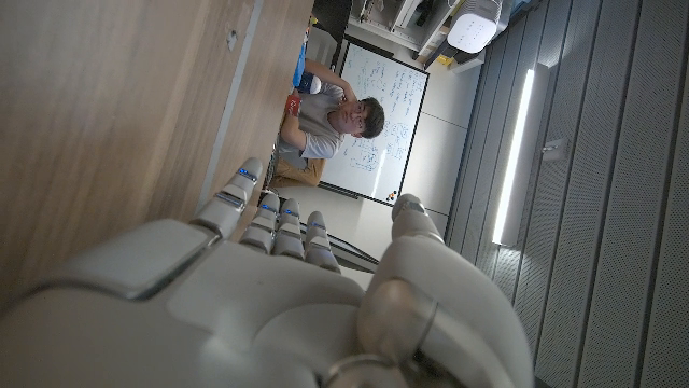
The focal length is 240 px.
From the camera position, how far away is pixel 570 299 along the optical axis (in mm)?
1237

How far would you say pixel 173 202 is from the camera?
17.7 cm

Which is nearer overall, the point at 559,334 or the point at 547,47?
the point at 559,334

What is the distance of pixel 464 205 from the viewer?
7.174ft

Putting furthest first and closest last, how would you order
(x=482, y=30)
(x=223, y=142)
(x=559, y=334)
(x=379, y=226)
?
(x=379, y=226) > (x=482, y=30) > (x=559, y=334) > (x=223, y=142)

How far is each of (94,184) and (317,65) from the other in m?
1.301

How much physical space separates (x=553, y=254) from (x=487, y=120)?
1.261m

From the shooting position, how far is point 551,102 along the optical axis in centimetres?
160.0

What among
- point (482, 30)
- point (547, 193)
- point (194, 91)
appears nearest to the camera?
point (194, 91)

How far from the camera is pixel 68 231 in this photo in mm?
102

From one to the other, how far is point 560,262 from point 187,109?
5.903 feet

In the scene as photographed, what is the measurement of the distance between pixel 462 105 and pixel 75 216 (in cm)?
279.5

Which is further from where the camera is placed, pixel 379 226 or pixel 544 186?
pixel 379 226

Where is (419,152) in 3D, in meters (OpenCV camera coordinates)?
(0.777, -0.428, 2.333)

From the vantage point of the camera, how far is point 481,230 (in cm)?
192.7

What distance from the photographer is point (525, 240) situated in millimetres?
1546

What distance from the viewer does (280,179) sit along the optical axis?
1.688 metres

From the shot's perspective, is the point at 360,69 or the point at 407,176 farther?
the point at 407,176

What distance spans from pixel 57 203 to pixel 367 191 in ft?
6.471

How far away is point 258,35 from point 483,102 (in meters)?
2.579

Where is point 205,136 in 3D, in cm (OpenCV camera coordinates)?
(-11.2, -4.9, 19.8)

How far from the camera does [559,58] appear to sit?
5.296 feet

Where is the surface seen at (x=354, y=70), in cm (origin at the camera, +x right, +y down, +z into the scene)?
(12.5, -100.6, 201.1)
